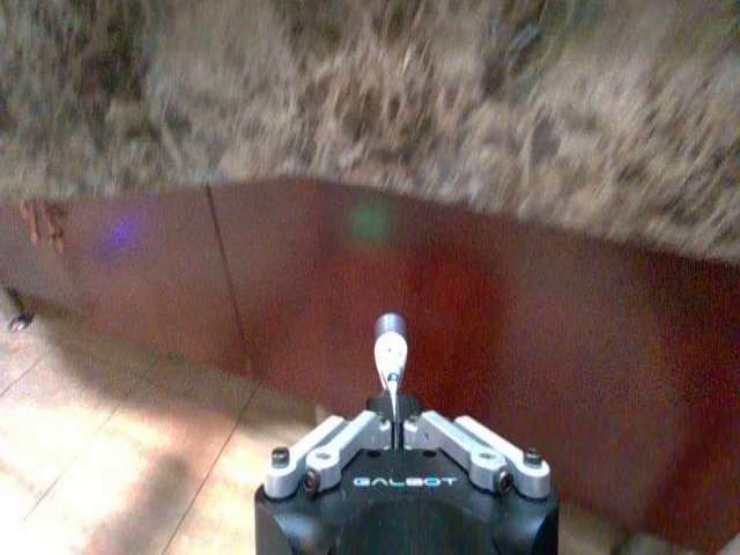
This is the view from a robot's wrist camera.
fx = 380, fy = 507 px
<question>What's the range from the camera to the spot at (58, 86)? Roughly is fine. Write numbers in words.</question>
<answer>Thirteen inches</answer>
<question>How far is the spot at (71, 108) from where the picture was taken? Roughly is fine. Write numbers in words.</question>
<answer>Thirteen inches</answer>
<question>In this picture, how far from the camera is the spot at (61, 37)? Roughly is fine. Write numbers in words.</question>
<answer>Twelve inches</answer>
